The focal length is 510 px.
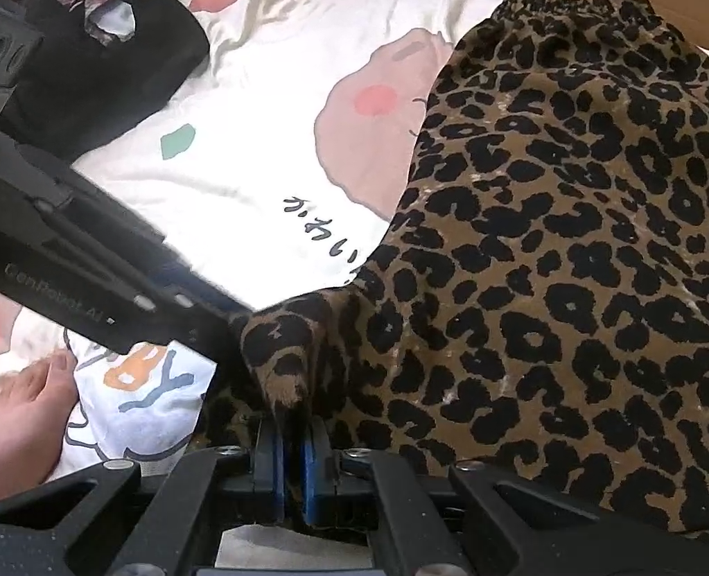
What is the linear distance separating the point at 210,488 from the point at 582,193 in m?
0.23

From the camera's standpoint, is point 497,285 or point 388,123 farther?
point 388,123

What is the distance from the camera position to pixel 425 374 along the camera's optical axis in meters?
0.22

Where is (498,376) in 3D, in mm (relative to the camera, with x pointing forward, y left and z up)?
(209, -61, -37)

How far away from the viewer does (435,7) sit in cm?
43.4

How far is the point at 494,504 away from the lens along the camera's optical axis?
0.239 feet

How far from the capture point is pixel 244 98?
436mm

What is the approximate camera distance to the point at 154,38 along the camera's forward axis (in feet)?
1.61

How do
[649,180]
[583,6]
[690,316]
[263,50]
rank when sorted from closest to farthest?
[690,316] → [649,180] → [583,6] → [263,50]

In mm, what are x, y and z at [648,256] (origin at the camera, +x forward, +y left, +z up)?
(212, -138, 15)

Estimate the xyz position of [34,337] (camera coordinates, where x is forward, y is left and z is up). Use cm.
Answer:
(33.5, 24.2, -3.7)

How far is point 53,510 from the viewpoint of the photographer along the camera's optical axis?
6.4cm

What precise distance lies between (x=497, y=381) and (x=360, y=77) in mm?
289

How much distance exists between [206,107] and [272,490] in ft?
1.44

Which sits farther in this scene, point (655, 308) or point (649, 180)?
point (649, 180)

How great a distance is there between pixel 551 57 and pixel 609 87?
0.07 m

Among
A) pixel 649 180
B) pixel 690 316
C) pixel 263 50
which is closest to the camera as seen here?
pixel 690 316

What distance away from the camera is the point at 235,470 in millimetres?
91

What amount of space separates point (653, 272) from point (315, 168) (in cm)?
22.9

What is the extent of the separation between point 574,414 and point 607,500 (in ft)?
0.13

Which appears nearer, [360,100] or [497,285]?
[497,285]

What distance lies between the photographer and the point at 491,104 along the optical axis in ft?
1.01

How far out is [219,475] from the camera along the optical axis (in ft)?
0.28
